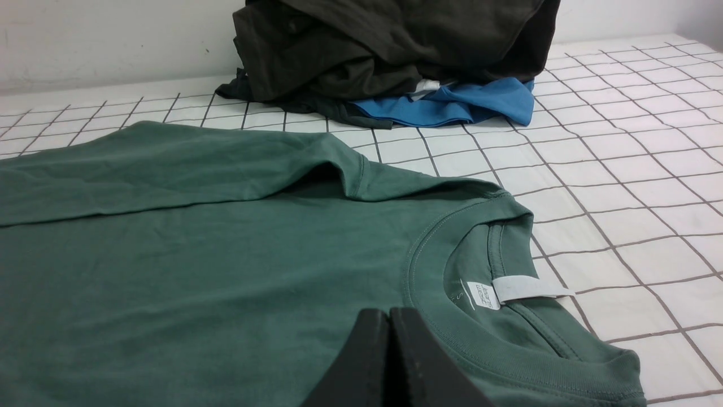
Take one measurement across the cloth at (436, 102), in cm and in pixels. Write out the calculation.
Actual size ≈ 19.3 cm
Opposite edges: (355, 104), (534, 101)
Apparent size = √((534 - 355)² + (104 - 101)²) = 179 px
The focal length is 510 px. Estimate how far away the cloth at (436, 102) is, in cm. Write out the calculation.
Depth = focal length · actual size / apparent size = 510 · 19.3 / 179 = 55.0 cm
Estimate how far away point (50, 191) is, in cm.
47.1
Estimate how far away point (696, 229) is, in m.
0.37
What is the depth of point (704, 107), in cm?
54.0
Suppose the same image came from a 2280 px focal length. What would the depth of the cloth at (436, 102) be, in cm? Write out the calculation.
Depth = focal length · actual size / apparent size = 2280 · 19.3 / 179 = 245.8 cm
